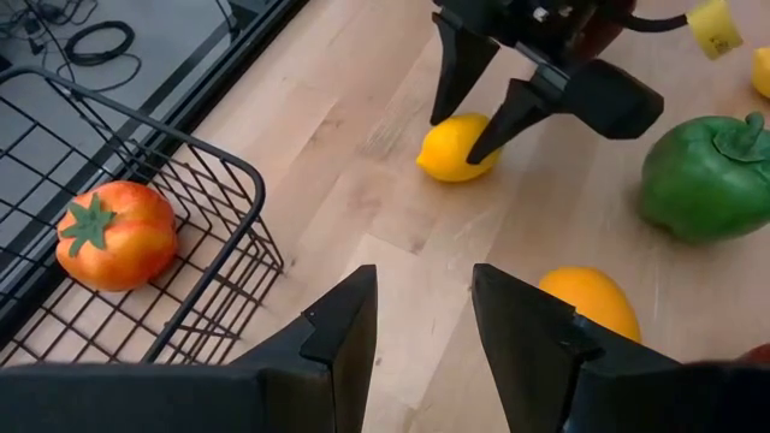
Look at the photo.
[request] If the orange-red tomato at (116, 268) were pushed a little toward the left edge of the frame, would it get farther from the centre?
[reply] Yes.
[request] Scanning the photo from top to bottom, do you reach the orange-red tomato at (116, 268) before the lemon at (450, 138)?
[reply] No.
[request] If the photo is rotated 180 degrees, on which side of the lemon at (450, 138) does the orange-red tomato at (116, 268) appear, right or left?
[reply] Right.
